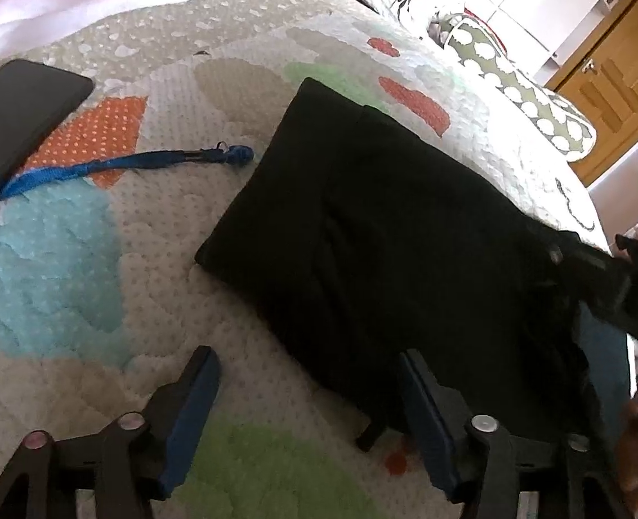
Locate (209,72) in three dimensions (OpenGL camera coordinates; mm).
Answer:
(-76, 133, -212)

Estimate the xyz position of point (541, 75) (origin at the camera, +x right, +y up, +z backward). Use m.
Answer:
(1.739, 1.440, -2.014)

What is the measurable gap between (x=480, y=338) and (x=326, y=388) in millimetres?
76

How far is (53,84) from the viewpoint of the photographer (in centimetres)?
14.4

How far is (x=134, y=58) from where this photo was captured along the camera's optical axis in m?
0.19

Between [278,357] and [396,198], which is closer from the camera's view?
[278,357]

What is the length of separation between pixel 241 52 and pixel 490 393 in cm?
29.5

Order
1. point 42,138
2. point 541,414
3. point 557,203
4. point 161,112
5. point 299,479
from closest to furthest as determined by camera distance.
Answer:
point 299,479
point 42,138
point 541,414
point 161,112
point 557,203

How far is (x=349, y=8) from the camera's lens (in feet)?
1.52

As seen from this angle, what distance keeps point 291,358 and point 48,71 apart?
22.9 cm

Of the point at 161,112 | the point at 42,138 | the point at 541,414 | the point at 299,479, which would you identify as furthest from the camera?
the point at 161,112

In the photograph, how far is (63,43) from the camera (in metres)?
0.17

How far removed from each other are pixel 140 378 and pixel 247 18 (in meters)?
0.35

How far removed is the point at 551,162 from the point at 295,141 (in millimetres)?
578

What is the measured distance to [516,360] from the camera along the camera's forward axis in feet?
0.51

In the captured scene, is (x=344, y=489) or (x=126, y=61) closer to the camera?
(x=344, y=489)

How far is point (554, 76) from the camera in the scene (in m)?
1.98

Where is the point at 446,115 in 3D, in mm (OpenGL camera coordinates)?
(149, 168, -361)

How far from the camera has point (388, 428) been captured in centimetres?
12.8

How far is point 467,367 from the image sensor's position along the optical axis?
0.14 m

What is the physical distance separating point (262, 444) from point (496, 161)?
383mm

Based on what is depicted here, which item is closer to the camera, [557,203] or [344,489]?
[344,489]

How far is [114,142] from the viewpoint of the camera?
147 mm
